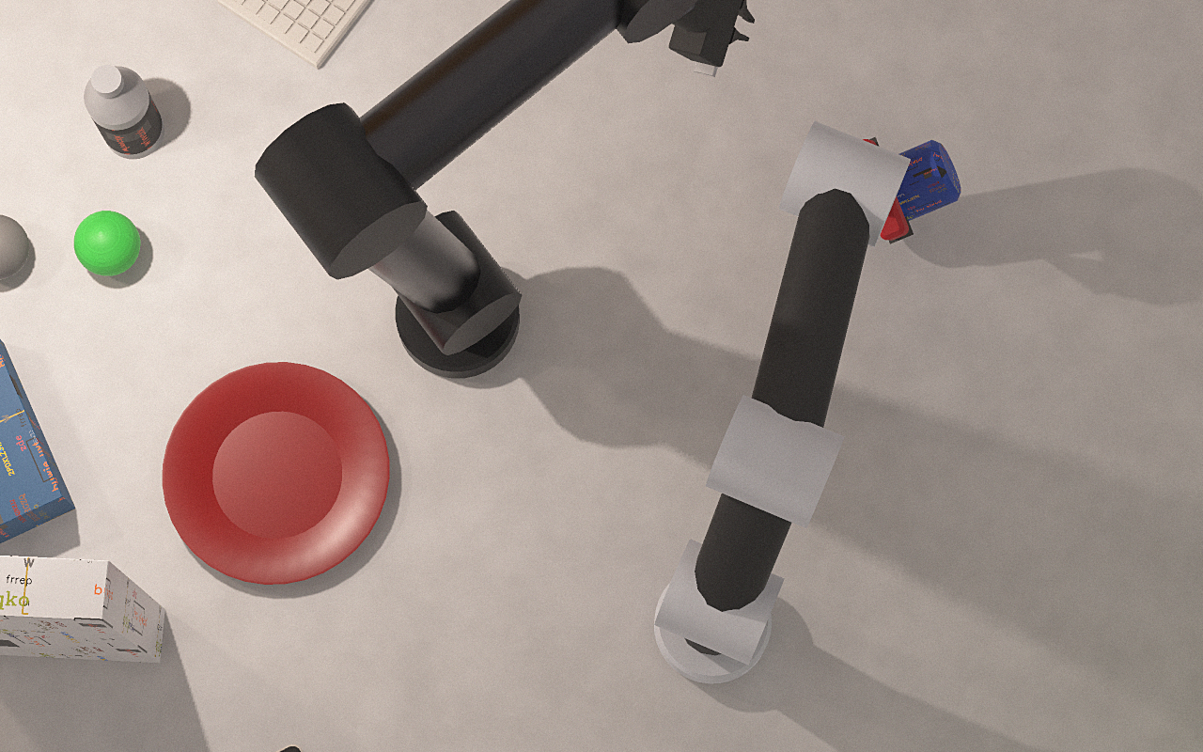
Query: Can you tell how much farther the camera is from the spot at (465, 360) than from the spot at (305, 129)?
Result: Approximately 0.53 meters.
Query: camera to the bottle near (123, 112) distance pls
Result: That's 2.38 meters.
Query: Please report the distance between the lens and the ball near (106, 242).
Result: Roughly 2.39 meters from the viewpoint.
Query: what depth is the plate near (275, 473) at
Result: It's 2.40 meters away.
